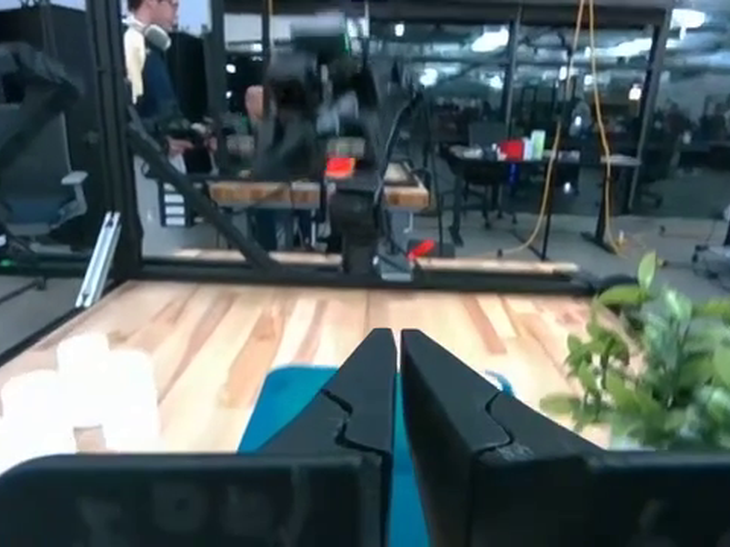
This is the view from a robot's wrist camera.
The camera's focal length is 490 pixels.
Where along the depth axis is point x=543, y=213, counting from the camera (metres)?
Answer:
4.686 m
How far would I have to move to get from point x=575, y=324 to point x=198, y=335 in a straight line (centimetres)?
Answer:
49.1 cm
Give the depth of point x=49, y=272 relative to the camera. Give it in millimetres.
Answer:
793 mm
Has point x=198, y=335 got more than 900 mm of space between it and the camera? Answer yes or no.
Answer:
no
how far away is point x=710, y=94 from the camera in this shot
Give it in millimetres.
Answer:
4340 mm
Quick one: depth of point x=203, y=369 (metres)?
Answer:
0.525 m
